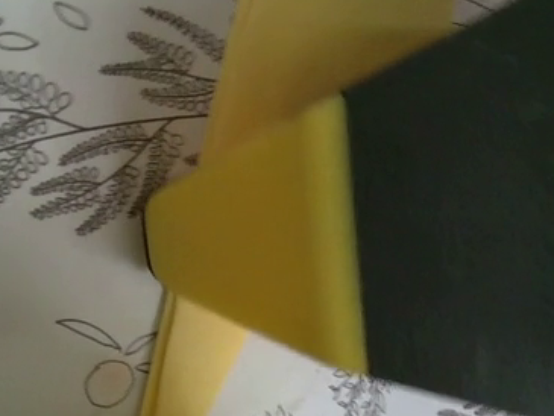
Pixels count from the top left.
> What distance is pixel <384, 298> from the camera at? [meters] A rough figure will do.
0.07 m.
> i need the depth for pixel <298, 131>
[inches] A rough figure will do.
3 in.
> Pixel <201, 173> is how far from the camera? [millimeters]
86 mm.
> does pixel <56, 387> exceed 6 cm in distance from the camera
Yes.
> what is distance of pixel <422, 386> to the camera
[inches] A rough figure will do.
3 in.
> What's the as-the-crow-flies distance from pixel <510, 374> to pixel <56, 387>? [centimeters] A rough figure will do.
7 cm.
